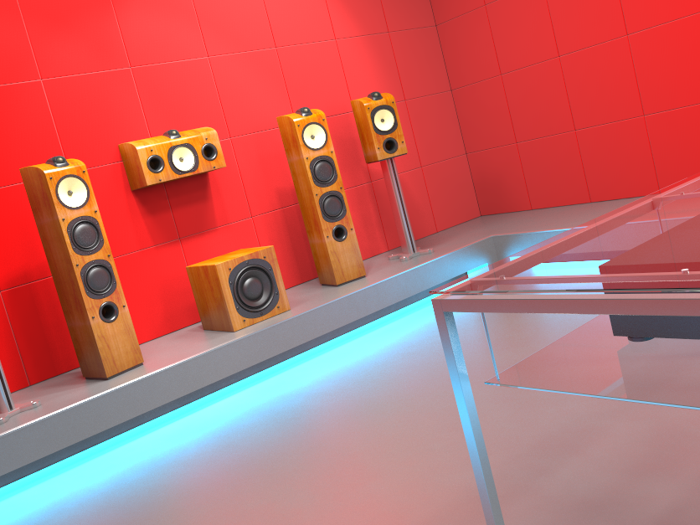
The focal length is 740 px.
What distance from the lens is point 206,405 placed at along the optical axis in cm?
353

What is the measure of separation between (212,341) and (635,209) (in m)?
2.47

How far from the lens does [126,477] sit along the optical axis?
2848 millimetres

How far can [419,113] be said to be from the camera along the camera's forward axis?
5.47 meters

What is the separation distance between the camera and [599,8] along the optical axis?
4.58 meters

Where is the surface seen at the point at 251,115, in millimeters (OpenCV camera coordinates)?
(-613, -918, 4599)

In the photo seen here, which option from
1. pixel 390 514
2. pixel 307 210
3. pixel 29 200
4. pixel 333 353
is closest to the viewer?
pixel 390 514

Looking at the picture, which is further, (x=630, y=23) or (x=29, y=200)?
(x=630, y=23)

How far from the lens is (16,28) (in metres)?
3.77

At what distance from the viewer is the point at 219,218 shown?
4.44 metres

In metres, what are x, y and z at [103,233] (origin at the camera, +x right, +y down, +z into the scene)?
(-1.16, -0.14, 3.47)

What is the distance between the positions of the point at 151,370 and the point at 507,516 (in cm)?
200

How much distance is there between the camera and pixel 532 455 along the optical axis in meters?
2.18

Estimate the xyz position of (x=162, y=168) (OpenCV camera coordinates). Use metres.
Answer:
(-1.01, -0.51, 3.98)

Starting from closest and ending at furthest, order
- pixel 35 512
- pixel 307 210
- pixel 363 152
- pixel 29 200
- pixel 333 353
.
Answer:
pixel 35 512
pixel 29 200
pixel 333 353
pixel 307 210
pixel 363 152

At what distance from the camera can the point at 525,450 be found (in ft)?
7.29

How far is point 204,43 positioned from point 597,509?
3.55 m

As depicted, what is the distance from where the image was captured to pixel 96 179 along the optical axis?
13.1 feet

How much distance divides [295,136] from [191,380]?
5.08 ft

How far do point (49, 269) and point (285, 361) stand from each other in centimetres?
131

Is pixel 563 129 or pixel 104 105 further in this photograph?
pixel 563 129

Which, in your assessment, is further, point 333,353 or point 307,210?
point 307,210

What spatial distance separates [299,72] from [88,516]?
3147 millimetres
